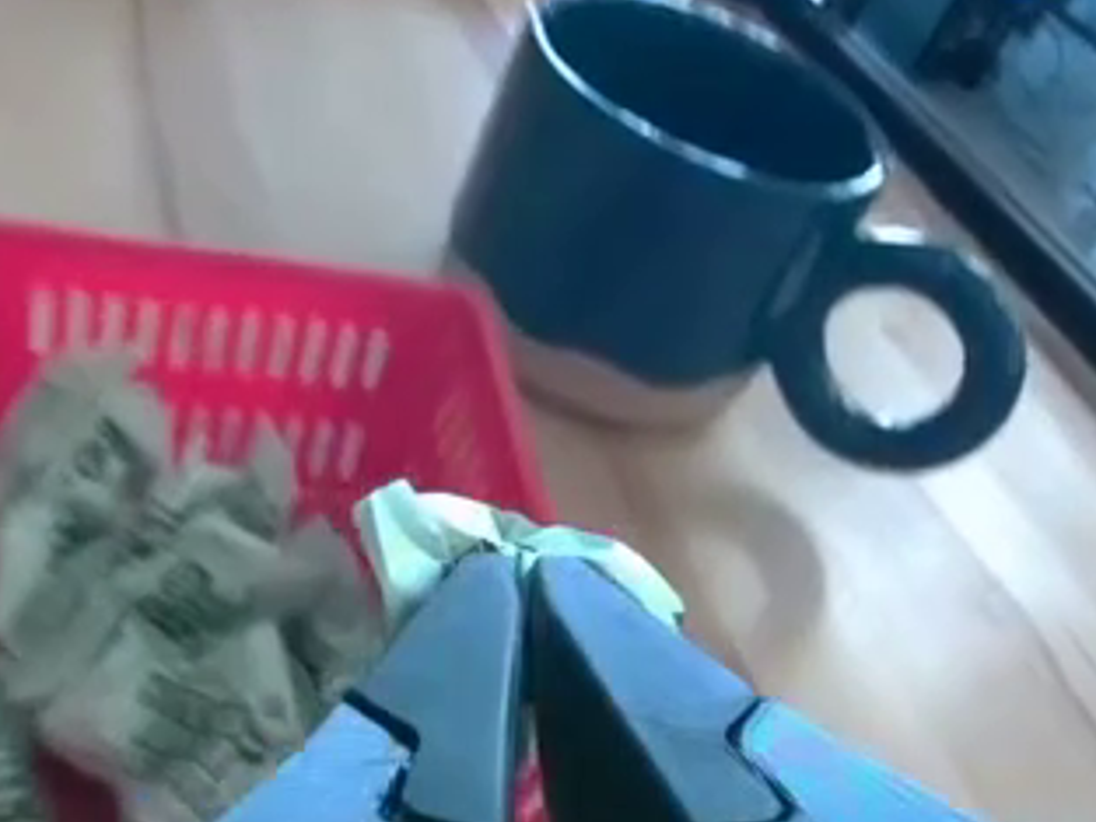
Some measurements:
the dark blue mug breadth	15 centimeters
point-to-point distance the red basket seen at <330, 355>–the dark blue mug seen at <667, 243>	9 centimeters
